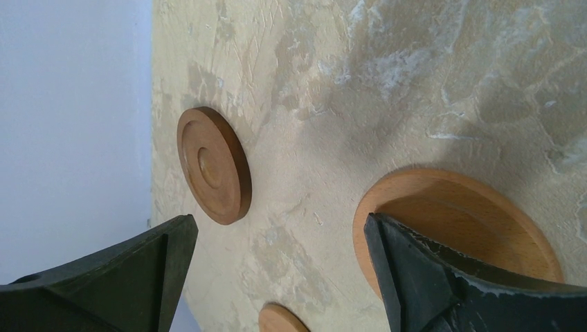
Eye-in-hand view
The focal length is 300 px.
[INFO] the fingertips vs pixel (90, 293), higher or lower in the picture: higher
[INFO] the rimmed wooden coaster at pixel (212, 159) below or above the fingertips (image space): above
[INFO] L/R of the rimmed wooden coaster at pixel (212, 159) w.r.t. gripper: left
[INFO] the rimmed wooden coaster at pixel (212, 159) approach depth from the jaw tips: 0.10 m
